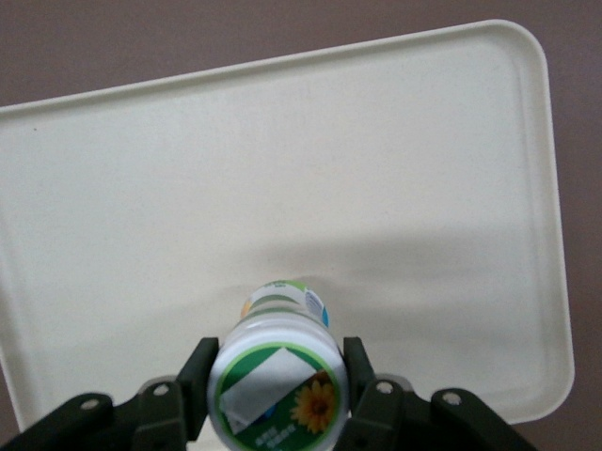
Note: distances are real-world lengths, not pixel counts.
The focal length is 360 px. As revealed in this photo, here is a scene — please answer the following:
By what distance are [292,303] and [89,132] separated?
0.182m

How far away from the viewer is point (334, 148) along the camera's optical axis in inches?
9.48

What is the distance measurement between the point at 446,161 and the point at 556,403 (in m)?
0.186

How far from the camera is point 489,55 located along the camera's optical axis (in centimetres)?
23.5

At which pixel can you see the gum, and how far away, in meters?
[278,371], 0.131 meters

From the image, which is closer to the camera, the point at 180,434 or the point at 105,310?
the point at 180,434

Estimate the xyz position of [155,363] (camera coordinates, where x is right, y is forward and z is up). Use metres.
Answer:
(-0.106, 0.254, -0.097)

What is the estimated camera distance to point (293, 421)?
132mm

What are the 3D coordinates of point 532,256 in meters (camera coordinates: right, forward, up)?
(0.157, 0.249, -0.021)

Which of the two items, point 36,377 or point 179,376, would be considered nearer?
point 179,376

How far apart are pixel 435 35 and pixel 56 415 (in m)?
0.266

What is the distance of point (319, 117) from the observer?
239 millimetres

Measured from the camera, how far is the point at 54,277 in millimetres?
247

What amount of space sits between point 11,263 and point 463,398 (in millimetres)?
285

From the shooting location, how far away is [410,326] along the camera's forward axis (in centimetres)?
25.3

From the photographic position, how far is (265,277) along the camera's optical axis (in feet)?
0.817

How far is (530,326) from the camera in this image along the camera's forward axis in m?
0.254

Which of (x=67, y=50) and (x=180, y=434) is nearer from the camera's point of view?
(x=180, y=434)
